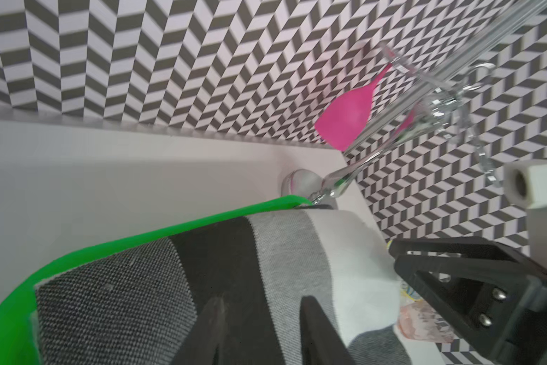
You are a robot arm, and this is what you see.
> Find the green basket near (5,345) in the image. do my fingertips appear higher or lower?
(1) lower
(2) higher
2
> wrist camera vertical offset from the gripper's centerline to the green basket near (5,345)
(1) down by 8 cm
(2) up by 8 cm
1
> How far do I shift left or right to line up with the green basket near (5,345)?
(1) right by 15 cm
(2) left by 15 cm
2
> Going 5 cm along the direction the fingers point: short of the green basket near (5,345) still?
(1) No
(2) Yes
1
